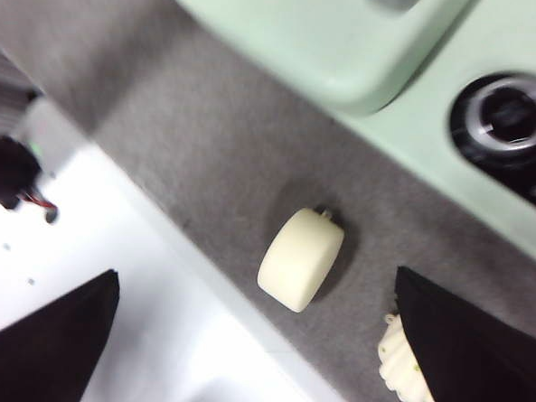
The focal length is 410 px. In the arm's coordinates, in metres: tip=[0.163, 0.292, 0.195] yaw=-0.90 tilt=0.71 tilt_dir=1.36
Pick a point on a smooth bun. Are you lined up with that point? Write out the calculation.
Smooth bun: at (300, 258)
Going straight down, the gripper lands at: (377, 265)
Error right in the picture ≈ -0.036 m
Error up in the picture ≈ 0.004 m
Picture right, in the arm's axes = (cos(yaw), sin(yaw)) = (cos(-0.90), sin(-0.90)) = (0.622, -0.783)
Picture up, in the arm's axes = (-sin(yaw), cos(yaw)) = (0.783, 0.622)
Move = error right * picture right + error up * picture up = -0.036 * (0.622, -0.783) + 0.004 * (0.783, 0.622) = (-0.019, 0.031) m
Target = tip + move = (0.163, 0.292) + (-0.019, 0.031) = (0.144, 0.323) m
Length of the move = sqrt((-0.019)^2 + 0.031^2) = 0.036 m
Lined up (within 0.02 m)? 0.036 >= 0.02, so no
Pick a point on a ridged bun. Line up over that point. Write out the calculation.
Ridged bun: at (402, 367)
Going straight down, the gripper lands at: (377, 265)
Error right in the picture ≈ 0.016 m
Error up in the picture ≈ -0.055 m
Picture right, in the arm's axes = (cos(yaw), sin(yaw)) = (cos(-0.90), sin(-0.90)) = (0.622, -0.783)
Picture up, in the arm's axes = (-sin(yaw), cos(yaw)) = (0.783, 0.622)
Move = error right * picture right + error up * picture up = 0.016 * (0.622, -0.783) + (-0.055) * (0.783, 0.622) = (-0.033, -0.047) m
Target = tip + move = (0.163, 0.292) + (-0.033, -0.047) = (0.130, 0.245) m
Length of the move = sqrt((-0.033)^2 + (-0.047)^2) = 0.057 m
Lined up to begin with (within 0.02 m)? 0.057 >= 0.02, so no
